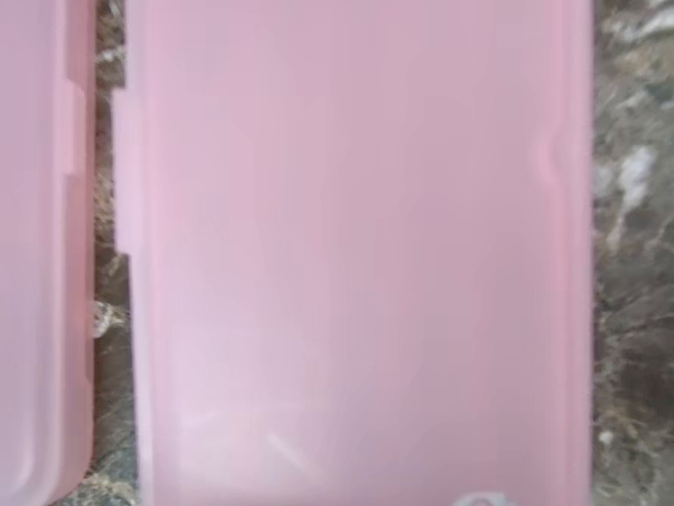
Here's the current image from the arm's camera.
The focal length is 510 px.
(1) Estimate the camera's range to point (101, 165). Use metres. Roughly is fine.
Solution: 0.17
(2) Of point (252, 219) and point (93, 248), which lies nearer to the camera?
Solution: point (252, 219)
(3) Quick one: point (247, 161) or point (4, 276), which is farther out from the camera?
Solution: point (4, 276)
